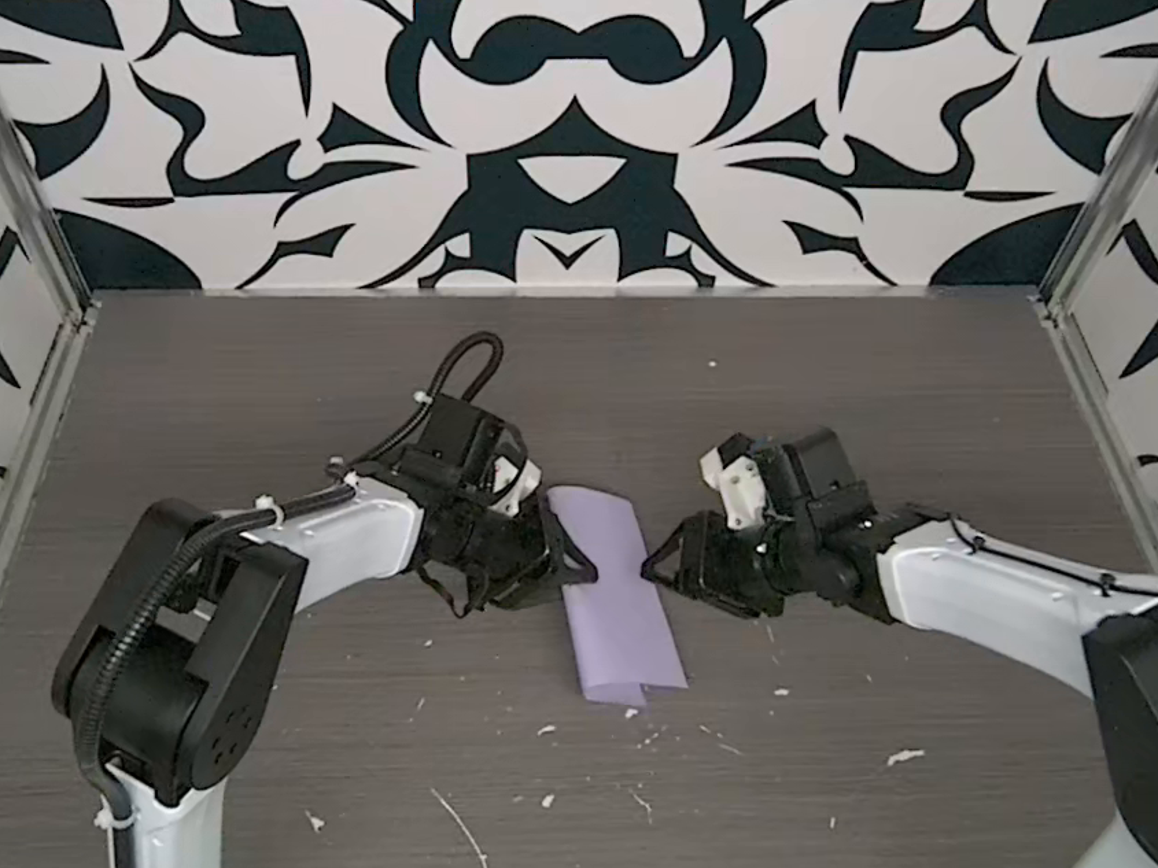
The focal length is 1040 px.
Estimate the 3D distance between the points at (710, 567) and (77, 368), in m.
0.791
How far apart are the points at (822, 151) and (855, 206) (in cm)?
9.2
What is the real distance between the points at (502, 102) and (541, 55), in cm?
6.4
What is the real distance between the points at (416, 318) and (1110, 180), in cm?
80.7
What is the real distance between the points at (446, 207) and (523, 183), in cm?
9.4
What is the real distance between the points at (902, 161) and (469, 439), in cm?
64.5
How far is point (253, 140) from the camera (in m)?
1.134
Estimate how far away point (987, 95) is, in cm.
109.3
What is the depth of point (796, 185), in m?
1.186
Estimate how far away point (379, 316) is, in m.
1.274
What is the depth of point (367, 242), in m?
1.235
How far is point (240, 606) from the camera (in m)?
0.529
